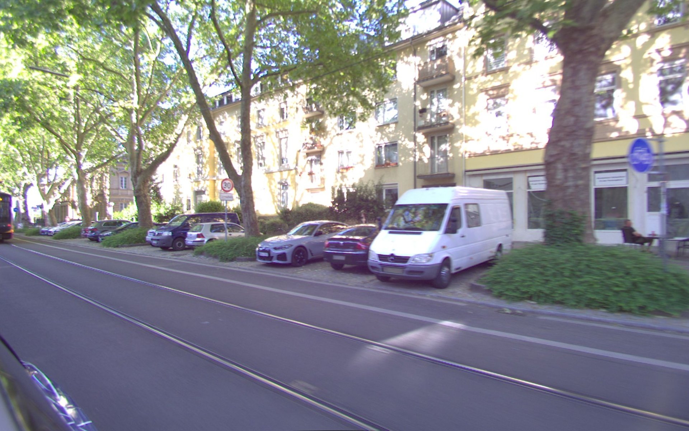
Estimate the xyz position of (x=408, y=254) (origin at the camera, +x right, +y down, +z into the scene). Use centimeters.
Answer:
(159, 88, 814)

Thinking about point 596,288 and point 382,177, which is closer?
point 596,288

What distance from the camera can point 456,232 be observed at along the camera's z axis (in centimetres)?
844

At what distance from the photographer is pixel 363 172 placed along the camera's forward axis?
998 inches

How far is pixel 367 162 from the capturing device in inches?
988

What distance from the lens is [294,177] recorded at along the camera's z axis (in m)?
29.9

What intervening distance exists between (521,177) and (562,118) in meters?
11.8

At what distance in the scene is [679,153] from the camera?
14590 millimetres

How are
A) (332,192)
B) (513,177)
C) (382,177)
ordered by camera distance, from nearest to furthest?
(513,177) → (382,177) → (332,192)

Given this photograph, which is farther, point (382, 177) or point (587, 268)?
point (382, 177)

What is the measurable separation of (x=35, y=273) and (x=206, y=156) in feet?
93.5

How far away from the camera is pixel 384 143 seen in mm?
24220

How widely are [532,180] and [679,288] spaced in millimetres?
13554

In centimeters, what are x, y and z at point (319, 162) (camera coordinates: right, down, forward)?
(-152, -395, 2801)

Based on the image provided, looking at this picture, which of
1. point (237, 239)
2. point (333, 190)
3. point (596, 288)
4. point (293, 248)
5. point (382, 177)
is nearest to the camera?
point (596, 288)

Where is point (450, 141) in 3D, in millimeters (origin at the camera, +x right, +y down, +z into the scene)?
(6616, -4176, 21225)

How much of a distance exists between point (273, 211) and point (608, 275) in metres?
27.2

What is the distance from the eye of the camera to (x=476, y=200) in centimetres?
1010

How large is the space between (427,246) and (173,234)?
1479 cm

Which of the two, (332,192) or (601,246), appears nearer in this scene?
(601,246)

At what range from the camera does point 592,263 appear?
687 centimetres

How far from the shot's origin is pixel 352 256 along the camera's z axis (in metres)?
10.2

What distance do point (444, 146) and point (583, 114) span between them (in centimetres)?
1447
